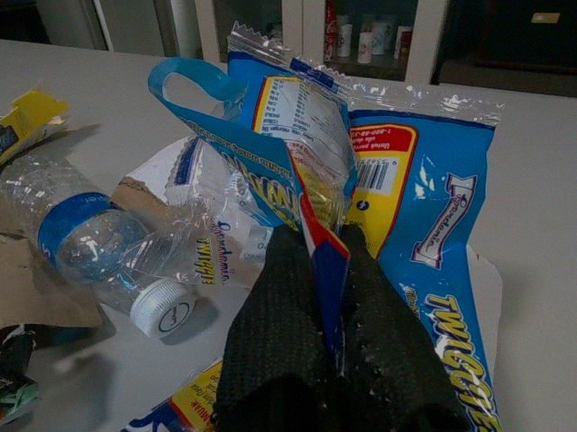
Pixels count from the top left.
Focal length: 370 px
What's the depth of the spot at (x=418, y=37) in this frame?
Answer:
About 926 millimeters.
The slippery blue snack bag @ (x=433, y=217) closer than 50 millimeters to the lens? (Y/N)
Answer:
N
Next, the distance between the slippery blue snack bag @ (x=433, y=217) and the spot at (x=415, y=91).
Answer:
The distance is about 52 millimeters.
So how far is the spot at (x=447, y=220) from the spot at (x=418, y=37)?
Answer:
Looks like 965 millimeters.
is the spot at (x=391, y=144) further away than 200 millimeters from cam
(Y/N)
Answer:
N
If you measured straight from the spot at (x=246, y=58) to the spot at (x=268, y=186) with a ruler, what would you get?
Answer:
53 millimeters
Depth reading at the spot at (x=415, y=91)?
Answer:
139 millimeters, roughly.
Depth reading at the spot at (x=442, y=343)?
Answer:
The camera is 104 millimeters from the spot at (x=442, y=343).
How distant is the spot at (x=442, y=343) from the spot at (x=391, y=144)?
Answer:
About 66 millimeters.
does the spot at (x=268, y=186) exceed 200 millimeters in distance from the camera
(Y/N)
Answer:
N
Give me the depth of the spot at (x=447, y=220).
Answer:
120 millimeters or so.
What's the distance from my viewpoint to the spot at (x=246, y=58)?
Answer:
127 millimeters or so.
